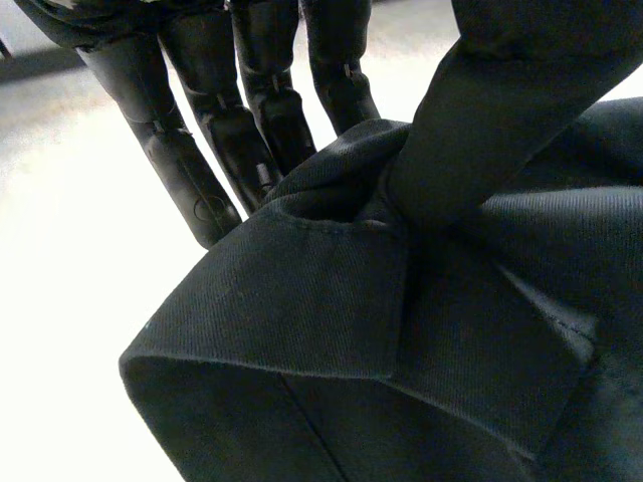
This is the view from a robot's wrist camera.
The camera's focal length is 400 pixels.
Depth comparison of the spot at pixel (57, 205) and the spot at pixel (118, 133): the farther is the spot at pixel (118, 133).
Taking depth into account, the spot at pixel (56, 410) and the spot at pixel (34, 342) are 0.141 meters apart.
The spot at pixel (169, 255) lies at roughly 0.829 meters from the camera.
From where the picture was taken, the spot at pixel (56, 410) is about 0.652 meters away.
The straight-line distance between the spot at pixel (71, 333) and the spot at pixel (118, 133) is 0.555 meters.
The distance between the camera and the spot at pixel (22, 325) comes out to 0.731 meters.
